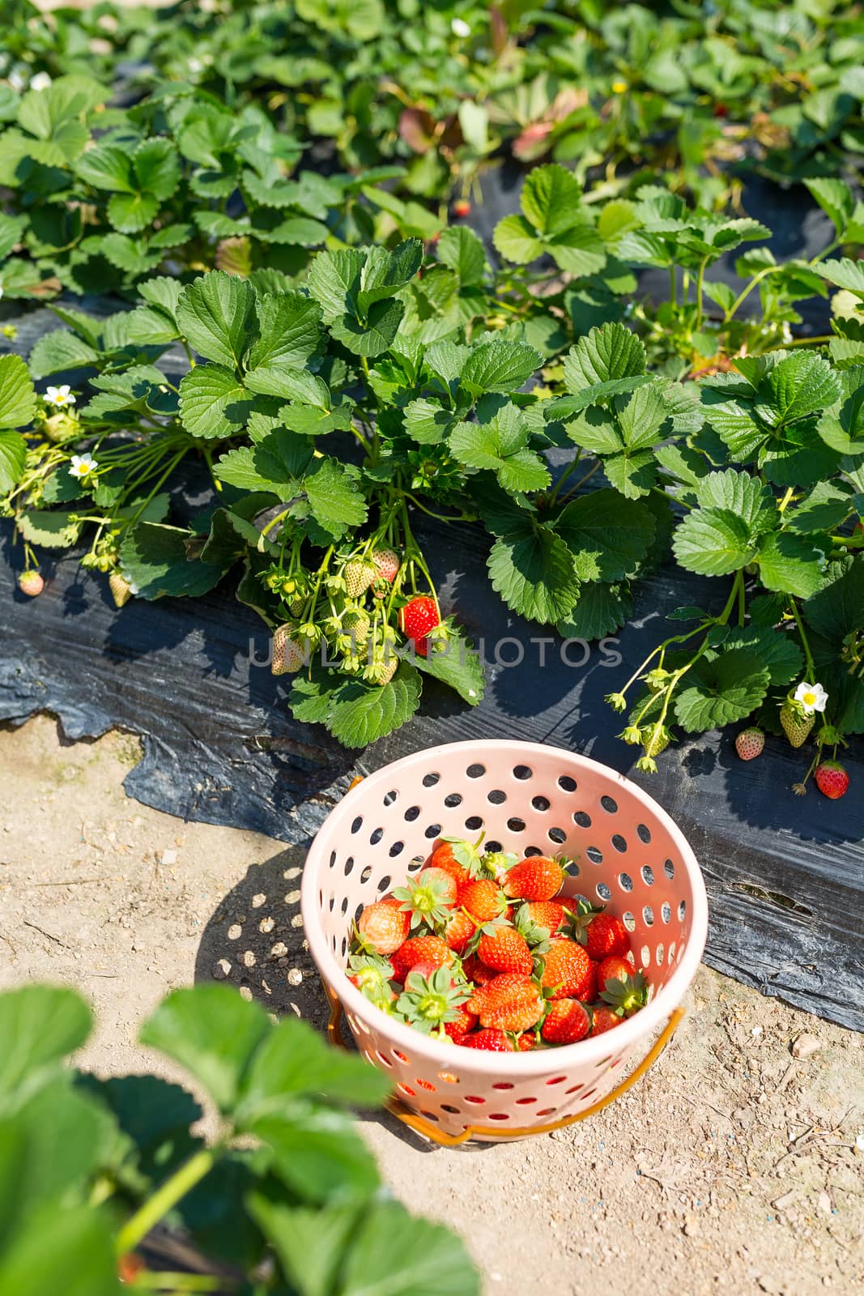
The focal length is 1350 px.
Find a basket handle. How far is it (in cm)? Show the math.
Position in the image: (498, 1129)
Edge pixels: (332, 1043), (653, 1064)
Apparent span = √((653 - 332)² + (1064 - 1043)²) = 322 px
Real span ≈ 19.7 cm
Depth = focal length · real span / apparent span = 1350 · 19.7 / 322 = 82.6 cm
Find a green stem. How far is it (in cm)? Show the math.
Position in the image: (166, 1199)
Edge pixels: (117, 1252), (216, 1147)
Apparent span = √((216 - 117)² + (1252 - 1147)²) = 144 px
Real span ≈ 6.0 cm
Depth = focal length · real span / apparent span = 1350 · 6.0 / 144 = 56.2 cm
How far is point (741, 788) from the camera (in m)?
0.94
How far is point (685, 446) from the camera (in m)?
0.95
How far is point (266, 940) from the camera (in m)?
0.97
